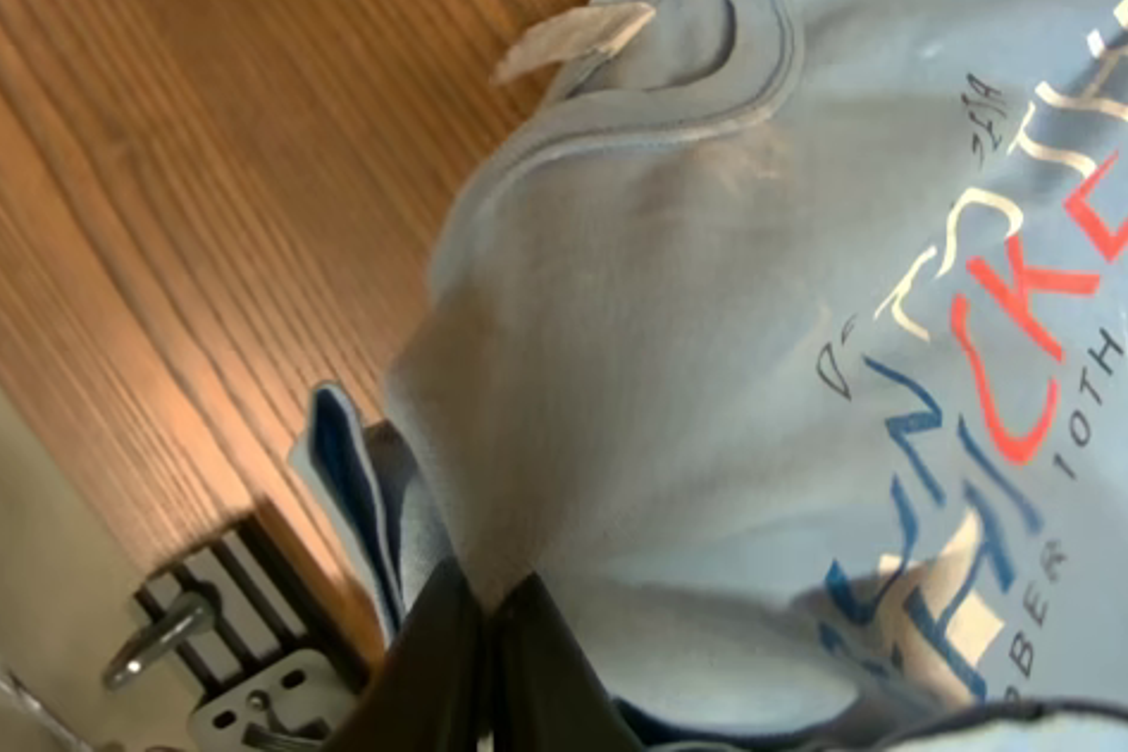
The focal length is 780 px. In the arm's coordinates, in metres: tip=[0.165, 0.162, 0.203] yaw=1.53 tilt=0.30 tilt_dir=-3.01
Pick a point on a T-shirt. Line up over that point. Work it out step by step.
T-shirt: at (874, 175)
Spot straight below the gripper: (517, 326)
Error right in the image ≈ 0.124 m
Error up in the image ≈ 0.059 m
Image right, in the arm's axes = (cos(yaw), sin(yaw)) = (cos(1.53), sin(1.53)) = (0.041, 0.999)
Image up, in the arm's axes = (-sin(yaw), cos(yaw)) = (-0.999, 0.041)
Move = error right * image right + error up * image up = 0.124 * (0.041, 0.999) + 0.059 * (-0.999, 0.041) = (-0.054, 0.126) m
New position = tip + move = (0.165, 0.162) + (-0.054, 0.126) = (0.111, 0.288) m
Length of the move = sqrt((-0.054)^2 + 0.126^2) = 0.137 m
Lined up before the move (within 0.02 m)? 0.137 >= 0.02, so no
